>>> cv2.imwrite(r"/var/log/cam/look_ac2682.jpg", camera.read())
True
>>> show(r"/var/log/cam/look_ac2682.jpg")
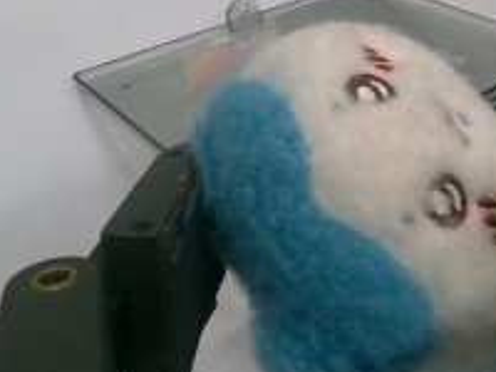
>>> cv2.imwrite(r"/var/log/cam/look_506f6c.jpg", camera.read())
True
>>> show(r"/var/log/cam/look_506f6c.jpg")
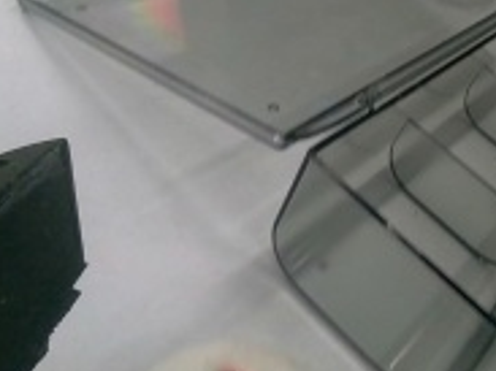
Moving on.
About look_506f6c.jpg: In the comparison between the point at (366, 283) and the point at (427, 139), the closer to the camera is the point at (366, 283).
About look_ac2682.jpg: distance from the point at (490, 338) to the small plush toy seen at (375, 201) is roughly 3 cm
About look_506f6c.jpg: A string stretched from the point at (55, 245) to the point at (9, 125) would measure 11 cm.
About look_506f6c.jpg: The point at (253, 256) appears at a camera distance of 17 cm.
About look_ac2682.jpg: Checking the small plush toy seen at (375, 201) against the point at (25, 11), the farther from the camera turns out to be the point at (25, 11).
